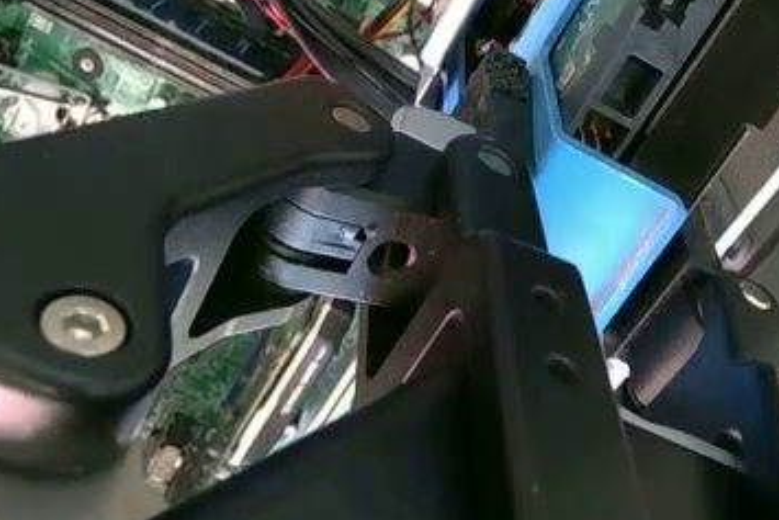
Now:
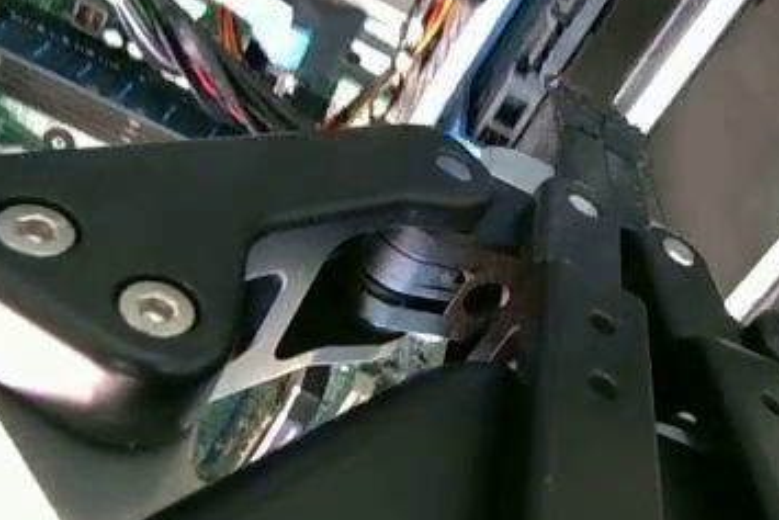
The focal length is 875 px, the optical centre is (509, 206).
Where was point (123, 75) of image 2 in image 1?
out of view
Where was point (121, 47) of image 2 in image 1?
out of view
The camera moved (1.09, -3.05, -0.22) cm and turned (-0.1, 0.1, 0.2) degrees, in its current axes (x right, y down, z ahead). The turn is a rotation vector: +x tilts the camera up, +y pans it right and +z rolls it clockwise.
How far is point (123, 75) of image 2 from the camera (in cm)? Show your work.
In image 1: out of view, so can't triangulate
Depth ≈ 31.3 cm
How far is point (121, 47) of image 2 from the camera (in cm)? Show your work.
In image 1: out of view, so can't triangulate
Depth ≈ 31.0 cm
